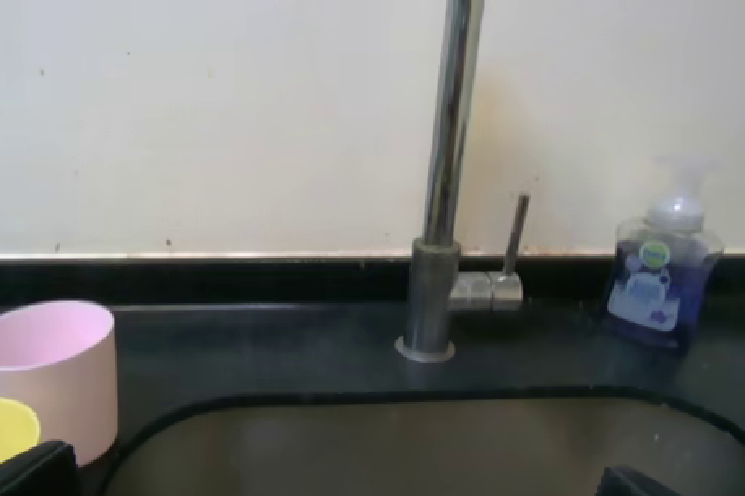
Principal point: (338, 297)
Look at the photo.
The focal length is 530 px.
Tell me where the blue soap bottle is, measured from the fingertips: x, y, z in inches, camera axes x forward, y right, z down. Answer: (12.4, 10.0, -2.2)
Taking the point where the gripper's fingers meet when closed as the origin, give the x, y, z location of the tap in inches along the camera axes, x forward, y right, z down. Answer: (10.6, 2.9, -4.4)
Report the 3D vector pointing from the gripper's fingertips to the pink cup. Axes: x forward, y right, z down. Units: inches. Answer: (6.5, -5.8, 0.3)
